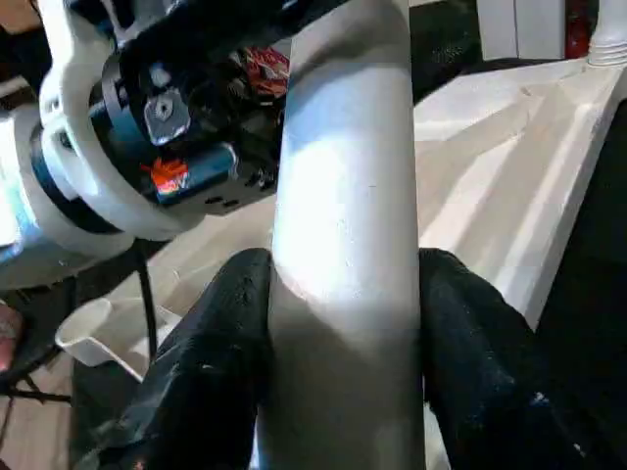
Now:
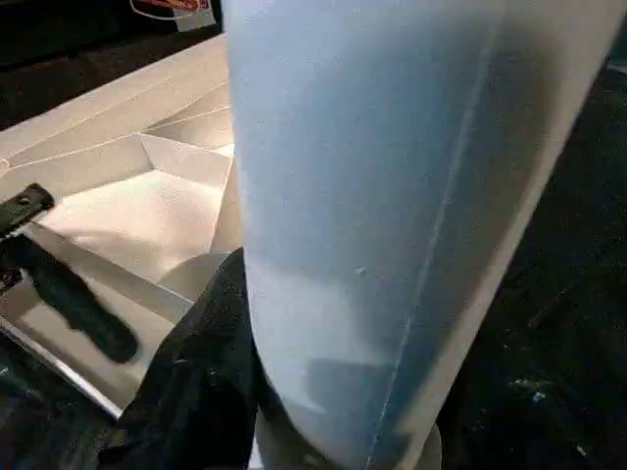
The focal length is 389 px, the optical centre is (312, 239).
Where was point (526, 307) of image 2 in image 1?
out of view
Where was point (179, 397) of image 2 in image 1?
on the gripper
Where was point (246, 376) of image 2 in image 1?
on the gripper
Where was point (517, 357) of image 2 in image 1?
on the gripper
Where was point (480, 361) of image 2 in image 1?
on the gripper
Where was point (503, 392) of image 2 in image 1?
on the gripper
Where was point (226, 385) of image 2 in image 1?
on the gripper
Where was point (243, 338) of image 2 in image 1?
on the gripper
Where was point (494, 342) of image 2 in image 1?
on the gripper
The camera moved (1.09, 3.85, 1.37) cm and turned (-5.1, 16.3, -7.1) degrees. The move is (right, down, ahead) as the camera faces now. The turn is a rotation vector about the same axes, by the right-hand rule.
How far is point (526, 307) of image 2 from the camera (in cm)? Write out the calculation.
In image 1: out of view, so can't triangulate
Depth by eye ≈ 22.7 cm
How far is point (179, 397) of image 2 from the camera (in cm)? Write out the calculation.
In image 1: it moves with the camera, so can't triangulate
Depth by eye ≈ 5.7 cm
